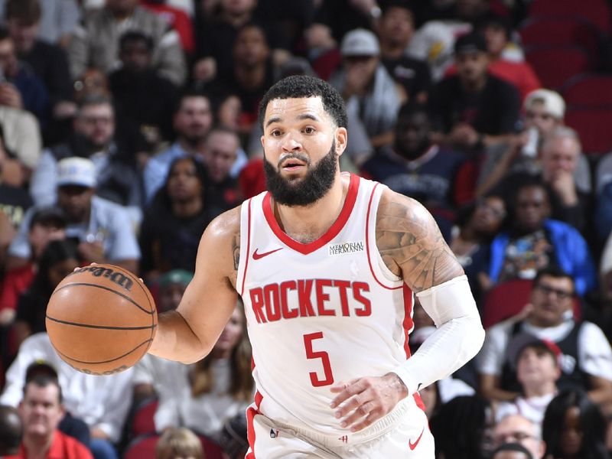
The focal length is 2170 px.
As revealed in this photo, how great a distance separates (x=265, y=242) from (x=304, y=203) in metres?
0.32

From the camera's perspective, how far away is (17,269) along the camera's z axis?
17.2 metres

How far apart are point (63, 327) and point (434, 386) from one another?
6598 millimetres

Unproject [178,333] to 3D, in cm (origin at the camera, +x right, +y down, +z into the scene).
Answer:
(-52, 43, 887)

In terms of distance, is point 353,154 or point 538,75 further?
point 538,75

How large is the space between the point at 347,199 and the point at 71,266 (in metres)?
7.59

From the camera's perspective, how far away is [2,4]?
75.8ft

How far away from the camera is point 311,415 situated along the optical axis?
837 centimetres

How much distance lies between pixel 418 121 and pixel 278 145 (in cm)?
1091

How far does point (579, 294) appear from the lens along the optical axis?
1716 cm

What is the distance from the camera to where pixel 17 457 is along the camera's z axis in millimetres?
13344

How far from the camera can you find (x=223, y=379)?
1477 centimetres

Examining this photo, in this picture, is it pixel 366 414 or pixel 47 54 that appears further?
pixel 47 54

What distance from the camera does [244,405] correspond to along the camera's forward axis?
1457 centimetres

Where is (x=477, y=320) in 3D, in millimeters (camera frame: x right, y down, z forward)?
(655, 346, 8281)

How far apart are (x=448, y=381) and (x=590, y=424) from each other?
1813mm

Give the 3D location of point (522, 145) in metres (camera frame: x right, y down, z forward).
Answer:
(1.93, -0.75, 19.37)

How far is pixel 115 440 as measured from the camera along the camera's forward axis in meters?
14.9

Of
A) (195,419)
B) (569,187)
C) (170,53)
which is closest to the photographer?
(195,419)

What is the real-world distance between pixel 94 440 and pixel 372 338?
6.02 meters

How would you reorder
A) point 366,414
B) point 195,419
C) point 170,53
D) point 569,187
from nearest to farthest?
point 366,414 < point 195,419 < point 569,187 < point 170,53

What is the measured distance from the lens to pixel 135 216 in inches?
747

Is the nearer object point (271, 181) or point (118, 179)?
point (271, 181)
